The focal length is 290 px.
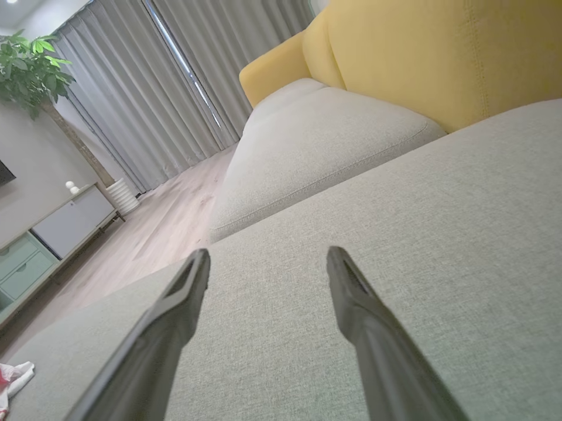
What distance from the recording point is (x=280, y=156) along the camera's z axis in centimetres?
73.3

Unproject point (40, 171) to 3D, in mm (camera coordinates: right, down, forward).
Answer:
(-2338, -392, 2663)

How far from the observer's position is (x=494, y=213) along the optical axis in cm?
24.3

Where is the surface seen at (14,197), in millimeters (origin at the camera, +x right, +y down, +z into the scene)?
(-2296, -122, 2312)

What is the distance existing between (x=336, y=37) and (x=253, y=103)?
5.243 feet

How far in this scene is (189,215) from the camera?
202.0 cm

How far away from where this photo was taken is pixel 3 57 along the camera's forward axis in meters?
2.440

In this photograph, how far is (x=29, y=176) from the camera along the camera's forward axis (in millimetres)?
2534

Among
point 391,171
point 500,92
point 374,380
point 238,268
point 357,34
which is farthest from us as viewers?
point 357,34

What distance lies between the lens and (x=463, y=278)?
20.4cm

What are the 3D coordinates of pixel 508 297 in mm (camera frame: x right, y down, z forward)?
(142, 55, 181)

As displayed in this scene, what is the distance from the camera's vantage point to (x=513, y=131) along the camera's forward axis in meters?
0.351

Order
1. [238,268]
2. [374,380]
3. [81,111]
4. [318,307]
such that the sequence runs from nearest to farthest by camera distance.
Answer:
[374,380]
[318,307]
[238,268]
[81,111]

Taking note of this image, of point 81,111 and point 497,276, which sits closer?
point 497,276

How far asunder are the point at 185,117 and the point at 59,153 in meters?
1.446

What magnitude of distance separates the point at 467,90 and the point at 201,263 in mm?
601

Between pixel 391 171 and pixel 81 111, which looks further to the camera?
pixel 81 111

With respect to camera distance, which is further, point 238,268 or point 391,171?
point 391,171

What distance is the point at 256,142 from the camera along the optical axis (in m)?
1.060

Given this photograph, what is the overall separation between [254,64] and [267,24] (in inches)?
35.26

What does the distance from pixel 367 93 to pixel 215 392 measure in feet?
3.689

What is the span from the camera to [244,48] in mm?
3314

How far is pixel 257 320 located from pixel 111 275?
1862 millimetres
